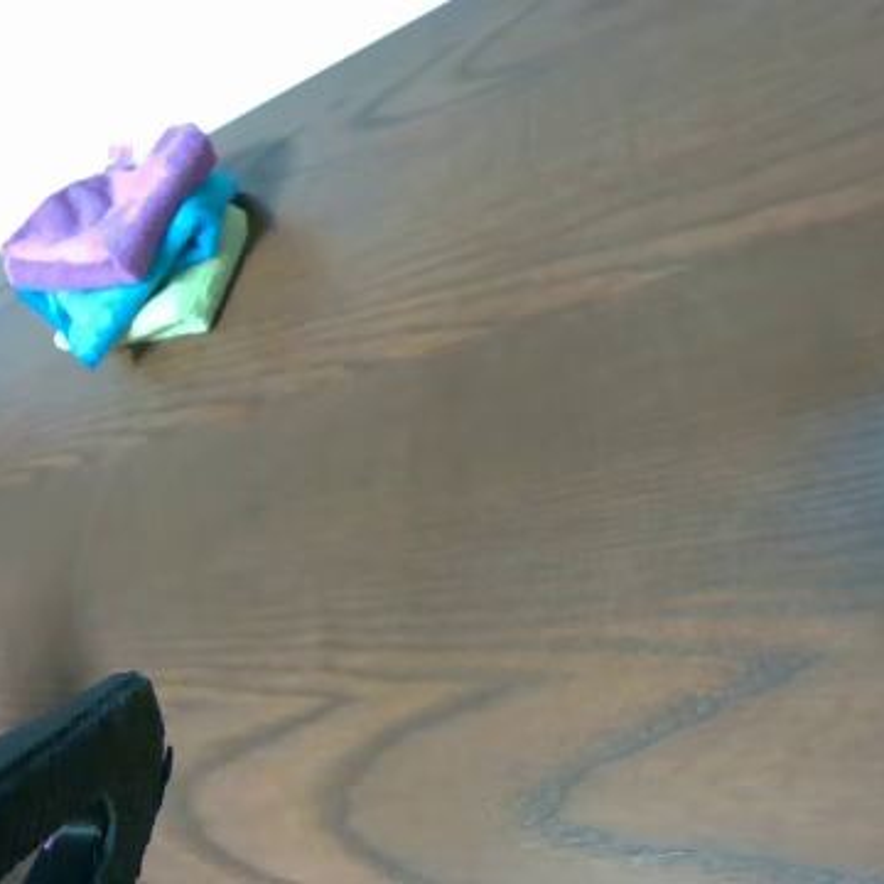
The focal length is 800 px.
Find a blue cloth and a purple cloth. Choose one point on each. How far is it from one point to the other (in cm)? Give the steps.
Blue cloth: at (89, 315), depth ≈ 54.3 cm
Purple cloth: at (84, 246), depth ≈ 52.4 cm
Difference across the image ≈ 4.3 cm
Depth difference = 54.3 - 52.4 = 1.9 cm
Distance = sqrt(difference across the image^2 + depth difference^2) = sqrt(4.3^2 + 1.9^2) = 4.7 cm
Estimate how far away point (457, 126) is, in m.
0.515
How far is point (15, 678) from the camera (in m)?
0.476
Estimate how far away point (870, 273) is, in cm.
31.1
